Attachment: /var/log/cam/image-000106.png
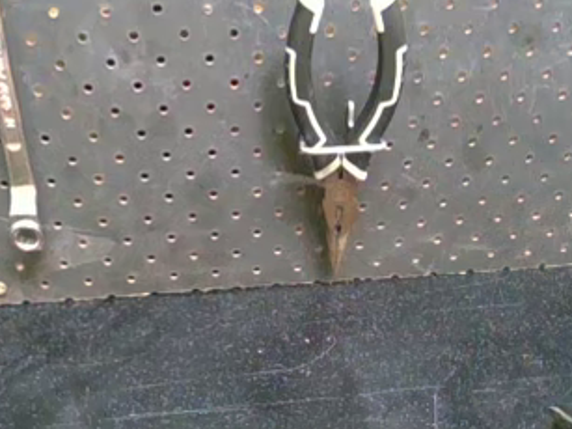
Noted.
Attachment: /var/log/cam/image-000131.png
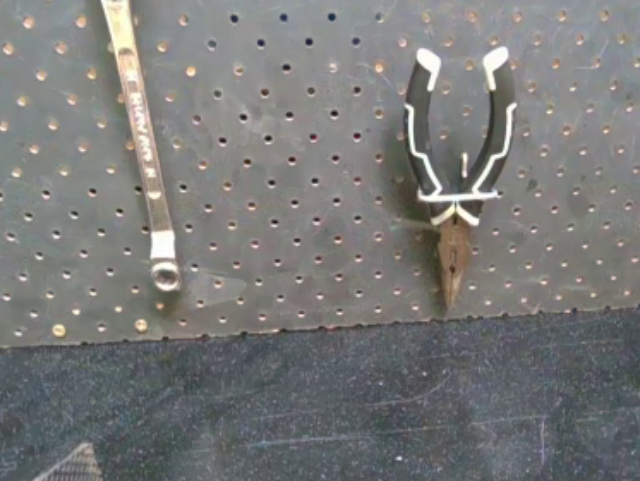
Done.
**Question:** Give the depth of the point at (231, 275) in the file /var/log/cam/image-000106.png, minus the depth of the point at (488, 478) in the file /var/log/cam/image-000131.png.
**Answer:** 4.3 in

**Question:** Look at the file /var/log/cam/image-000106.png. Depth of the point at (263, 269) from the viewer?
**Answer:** 14.9 in

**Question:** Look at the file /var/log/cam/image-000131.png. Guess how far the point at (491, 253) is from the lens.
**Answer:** 14.3 in

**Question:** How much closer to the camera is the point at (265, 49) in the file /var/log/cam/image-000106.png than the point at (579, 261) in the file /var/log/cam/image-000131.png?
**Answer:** 1.9 in

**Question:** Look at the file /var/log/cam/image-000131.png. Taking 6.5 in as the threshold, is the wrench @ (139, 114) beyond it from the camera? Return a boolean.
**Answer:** True

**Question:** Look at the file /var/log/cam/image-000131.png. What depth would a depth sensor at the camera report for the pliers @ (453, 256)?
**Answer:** 13.7 in

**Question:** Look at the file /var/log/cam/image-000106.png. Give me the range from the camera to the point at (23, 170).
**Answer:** 12.6 in

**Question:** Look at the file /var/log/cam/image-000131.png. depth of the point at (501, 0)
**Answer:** 12.0 in

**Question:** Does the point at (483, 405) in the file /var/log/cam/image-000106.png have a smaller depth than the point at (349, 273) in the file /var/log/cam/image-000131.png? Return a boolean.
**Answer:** True

